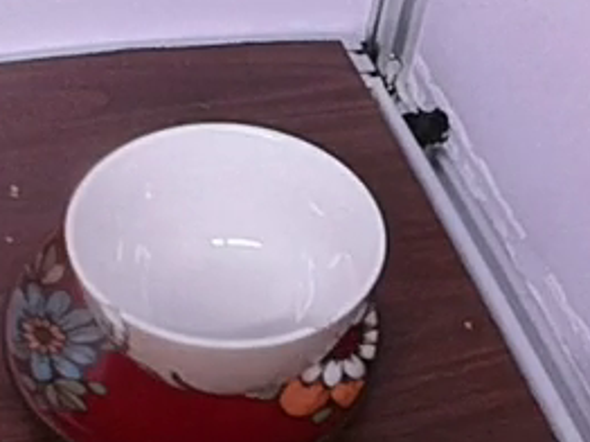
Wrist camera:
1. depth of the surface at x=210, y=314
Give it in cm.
31.0
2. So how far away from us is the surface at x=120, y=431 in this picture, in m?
0.276
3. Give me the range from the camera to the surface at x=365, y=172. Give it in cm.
42.5
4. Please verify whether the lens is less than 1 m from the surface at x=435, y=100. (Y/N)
Y.
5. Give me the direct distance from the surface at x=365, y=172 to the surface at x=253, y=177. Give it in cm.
12.0
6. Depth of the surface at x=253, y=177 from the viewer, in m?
0.320
